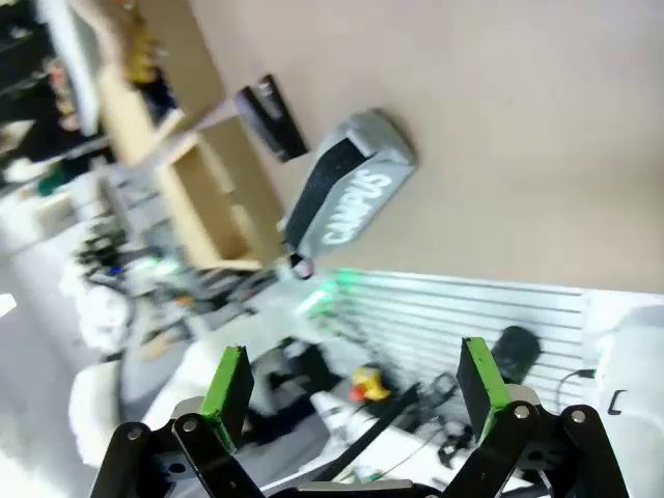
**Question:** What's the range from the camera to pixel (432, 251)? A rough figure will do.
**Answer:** Somewhere near 42 cm.

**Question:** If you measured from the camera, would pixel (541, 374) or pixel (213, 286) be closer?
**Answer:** Pixel (541, 374) is nearer the lens.

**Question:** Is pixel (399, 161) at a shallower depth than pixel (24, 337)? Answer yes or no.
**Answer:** yes

